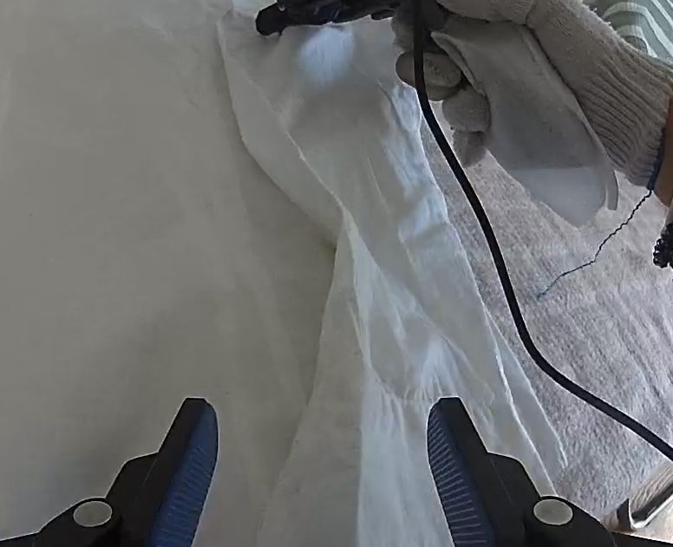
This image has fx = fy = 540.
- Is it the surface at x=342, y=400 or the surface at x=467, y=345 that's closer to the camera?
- the surface at x=342, y=400
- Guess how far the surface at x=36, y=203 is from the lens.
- approx. 16.9 cm
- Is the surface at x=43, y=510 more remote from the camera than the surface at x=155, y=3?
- no
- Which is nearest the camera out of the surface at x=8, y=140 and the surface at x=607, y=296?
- the surface at x=8, y=140
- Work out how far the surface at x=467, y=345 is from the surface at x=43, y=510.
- approx. 18.3 cm
